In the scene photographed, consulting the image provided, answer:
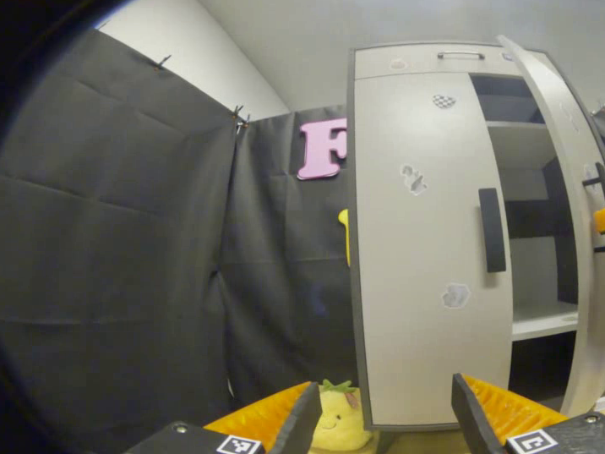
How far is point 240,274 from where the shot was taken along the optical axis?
1.138 meters

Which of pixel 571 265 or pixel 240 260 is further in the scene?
pixel 240 260

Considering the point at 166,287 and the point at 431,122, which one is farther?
the point at 166,287

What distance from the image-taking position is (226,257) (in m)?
1.169

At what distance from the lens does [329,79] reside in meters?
2.454

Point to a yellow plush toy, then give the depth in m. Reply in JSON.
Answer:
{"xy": [338, 417], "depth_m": 0.464}

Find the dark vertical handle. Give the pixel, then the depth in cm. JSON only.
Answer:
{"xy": [493, 231], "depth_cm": 34.2}

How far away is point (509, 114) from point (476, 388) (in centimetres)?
73.5

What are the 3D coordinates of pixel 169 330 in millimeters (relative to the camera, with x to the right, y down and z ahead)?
(-501, 382, 816)

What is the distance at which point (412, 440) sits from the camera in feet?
1.285

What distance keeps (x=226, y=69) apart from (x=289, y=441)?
2469mm

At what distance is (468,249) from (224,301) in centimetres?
102.9

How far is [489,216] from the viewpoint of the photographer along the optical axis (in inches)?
13.68

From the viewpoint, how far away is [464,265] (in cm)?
37.9

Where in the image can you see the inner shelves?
(543,324)

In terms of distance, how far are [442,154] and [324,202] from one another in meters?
0.697

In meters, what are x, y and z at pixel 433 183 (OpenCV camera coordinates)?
(0.225, -0.091, 0.431)

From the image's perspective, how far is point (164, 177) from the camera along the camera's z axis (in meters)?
0.924

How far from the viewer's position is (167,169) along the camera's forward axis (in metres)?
0.940
